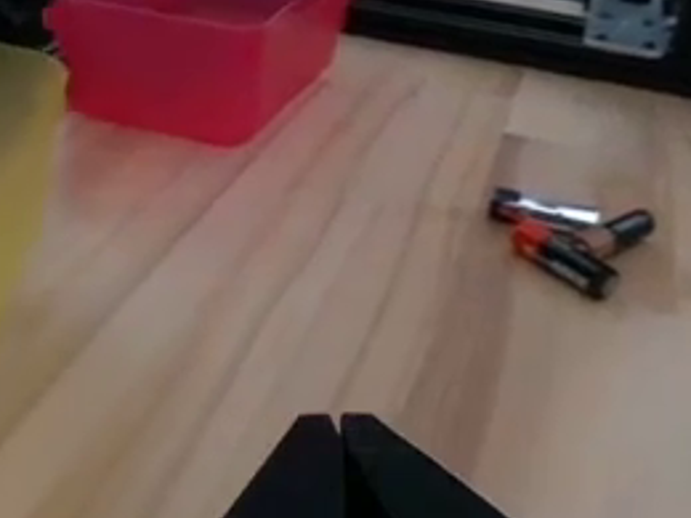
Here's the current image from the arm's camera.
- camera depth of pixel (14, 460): 26 cm
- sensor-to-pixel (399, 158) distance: 47 cm
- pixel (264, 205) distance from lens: 41 cm
